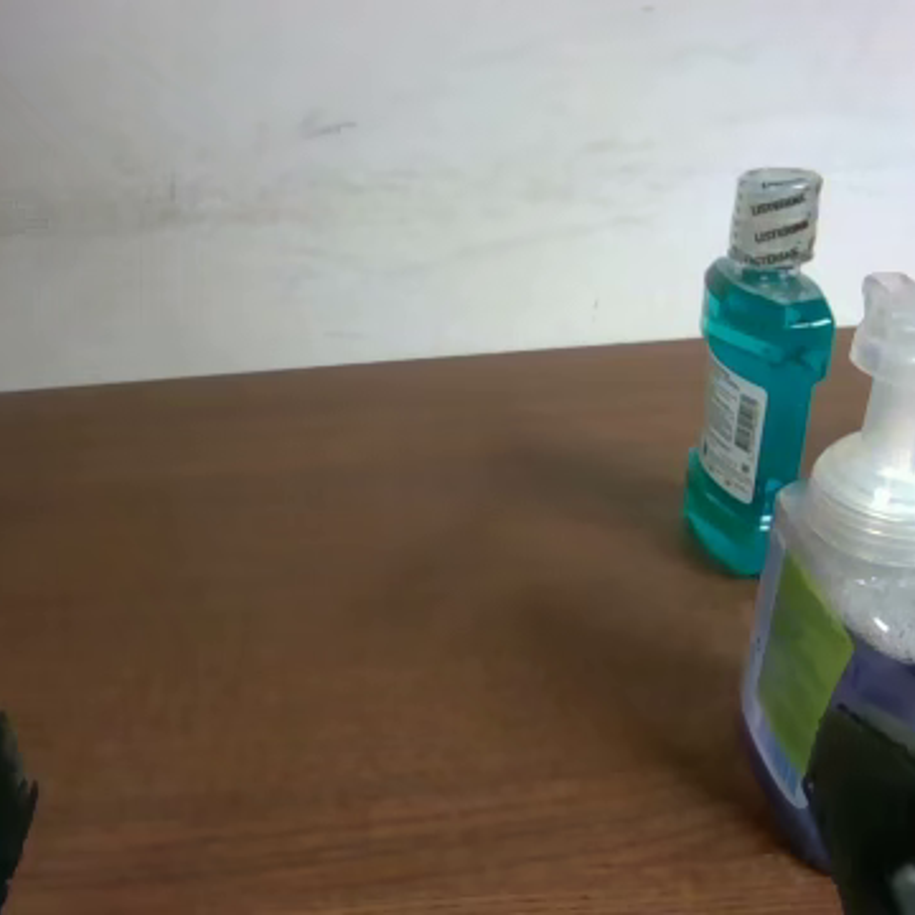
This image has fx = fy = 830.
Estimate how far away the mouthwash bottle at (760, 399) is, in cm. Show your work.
Physical span ~ 17.7 cm
Opposite edges: (744, 573), (782, 169)
Apparent span = sqrt((782 - 744)**2 + (573 - 169)**2) = 406 px
Depth = focal length * physical span / apparent span = 830 * 17.7 / 406 = 36.2 cm
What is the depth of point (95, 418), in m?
0.585
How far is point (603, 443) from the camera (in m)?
0.505
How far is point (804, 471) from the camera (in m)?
0.459
